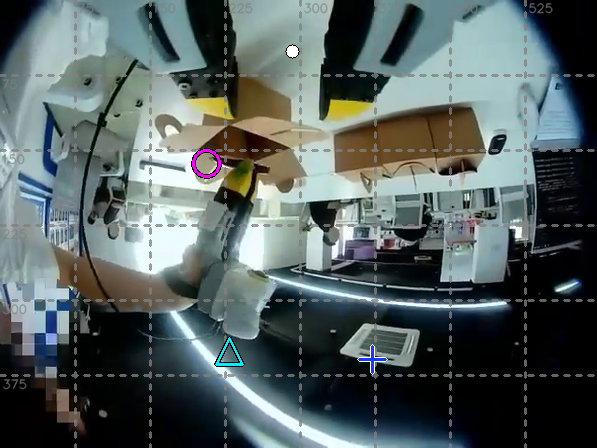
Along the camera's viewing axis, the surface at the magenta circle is three hundred two millimetres out.
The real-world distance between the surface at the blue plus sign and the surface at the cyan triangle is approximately one thousand nine hundred fifty-six millimetres.
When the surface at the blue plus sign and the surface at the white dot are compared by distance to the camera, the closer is the surface at the white dot.
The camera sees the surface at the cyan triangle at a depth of two thousand two hundred twenty-six millimetres.
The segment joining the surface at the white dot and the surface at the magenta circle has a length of two hundred sixteen millimetres.
